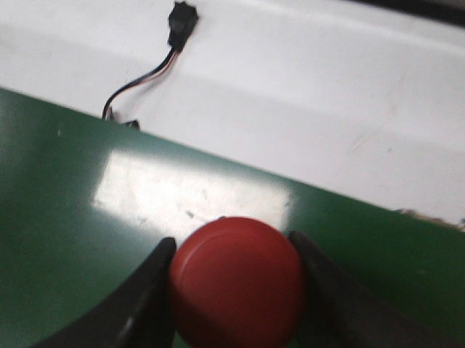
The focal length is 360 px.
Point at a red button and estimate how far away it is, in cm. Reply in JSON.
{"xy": [236, 283], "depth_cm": 8.6}
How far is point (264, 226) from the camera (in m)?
0.095
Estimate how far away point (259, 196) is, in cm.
20.9
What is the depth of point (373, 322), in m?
0.067
